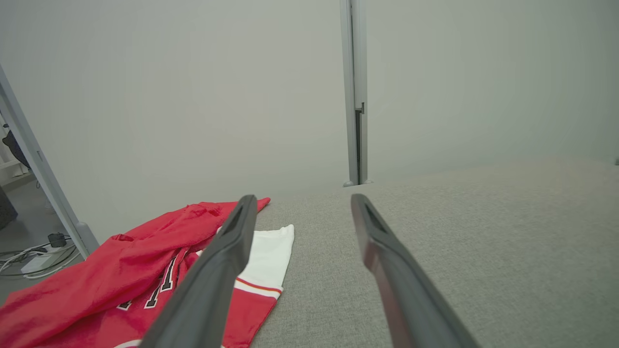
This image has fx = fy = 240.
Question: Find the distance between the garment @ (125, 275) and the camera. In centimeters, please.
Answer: 26 cm

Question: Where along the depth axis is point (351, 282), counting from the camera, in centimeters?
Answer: 26 cm

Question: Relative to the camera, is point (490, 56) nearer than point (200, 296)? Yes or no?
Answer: No

